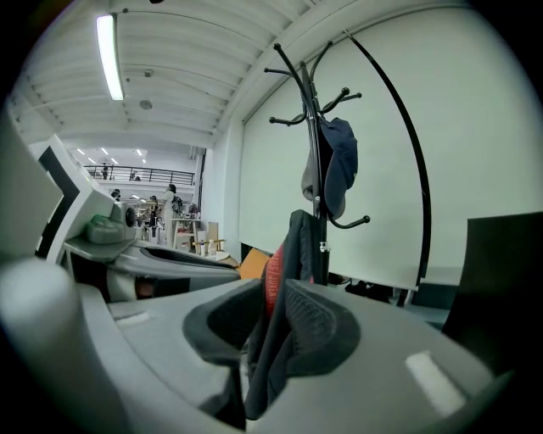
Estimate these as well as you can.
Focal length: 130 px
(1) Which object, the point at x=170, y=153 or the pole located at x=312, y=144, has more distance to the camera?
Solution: The point at x=170, y=153.
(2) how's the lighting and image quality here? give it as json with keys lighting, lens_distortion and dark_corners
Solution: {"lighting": "bright indoor, with ceiling lights on", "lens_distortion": true, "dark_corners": true}
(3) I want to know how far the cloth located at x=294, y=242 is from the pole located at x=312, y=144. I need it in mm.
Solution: 281 millimetres.
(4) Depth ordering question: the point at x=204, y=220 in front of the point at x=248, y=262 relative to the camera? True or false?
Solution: False.
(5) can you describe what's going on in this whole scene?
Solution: it's a wide-angle view inside a bright indoor space with a white ceiling and a railing up high in the background. a black coat rack with caps hanging on it stands in front of a big pale panel, and there's dark fabric with some red on it below. the grey and black parts of the gripper fill the bottom of the view.
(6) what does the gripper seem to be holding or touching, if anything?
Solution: looks like dark fabric with some red on it
